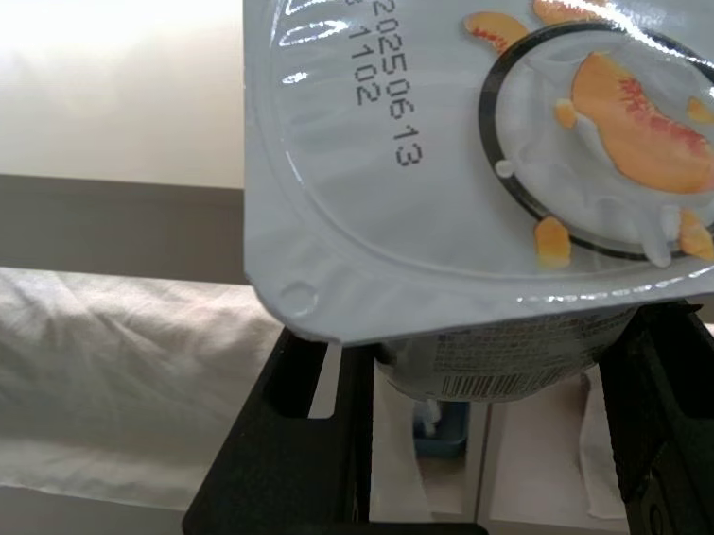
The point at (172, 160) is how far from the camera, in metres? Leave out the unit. 0.433
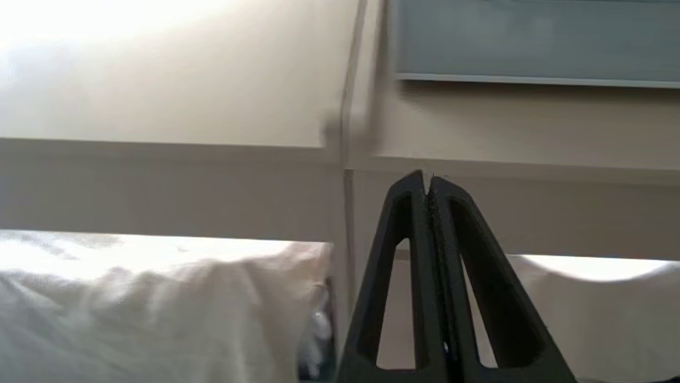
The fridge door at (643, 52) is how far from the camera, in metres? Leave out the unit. 0.424
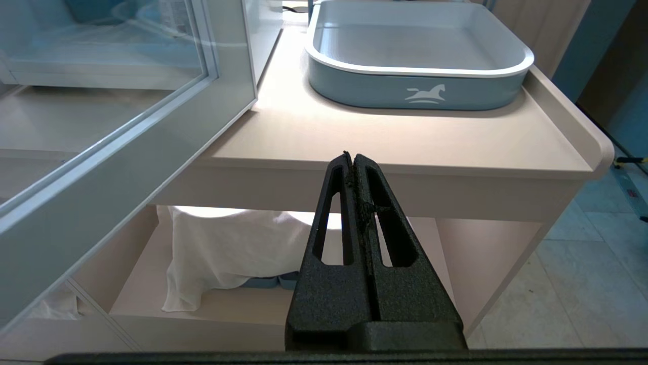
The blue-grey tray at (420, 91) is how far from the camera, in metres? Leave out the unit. 0.453
